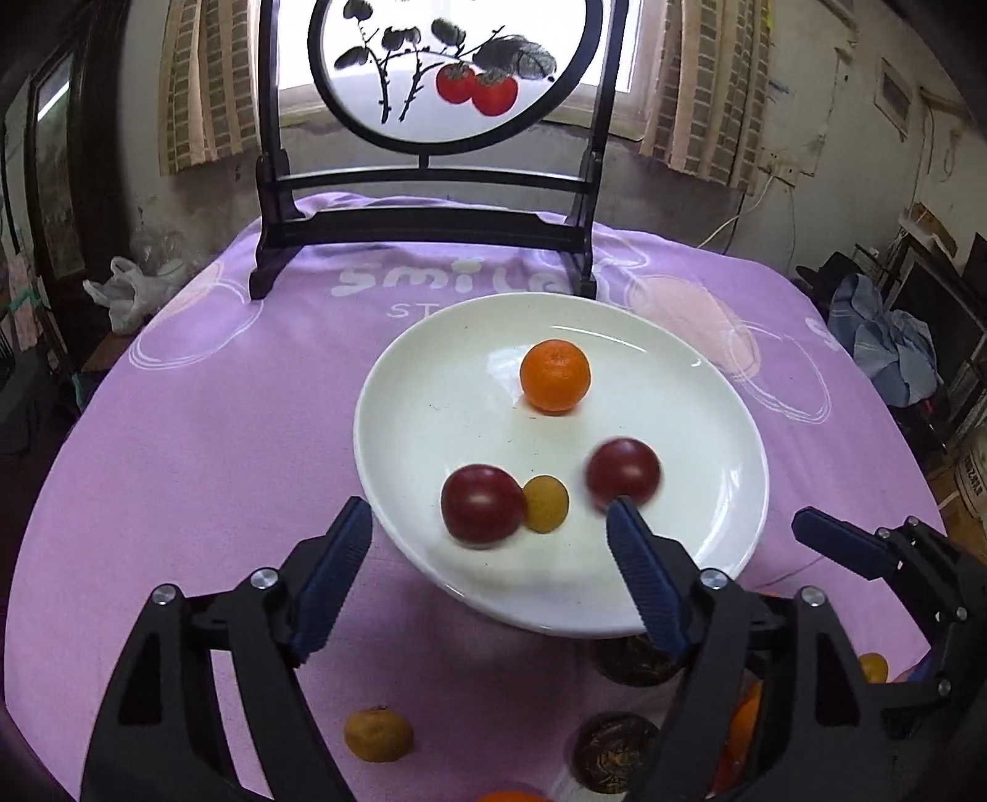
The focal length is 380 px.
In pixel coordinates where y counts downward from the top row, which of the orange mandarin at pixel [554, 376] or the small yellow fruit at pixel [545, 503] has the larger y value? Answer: The small yellow fruit.
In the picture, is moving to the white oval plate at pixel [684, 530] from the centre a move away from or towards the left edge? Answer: Away from.
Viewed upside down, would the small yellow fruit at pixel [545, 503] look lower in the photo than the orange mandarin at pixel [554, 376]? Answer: No.
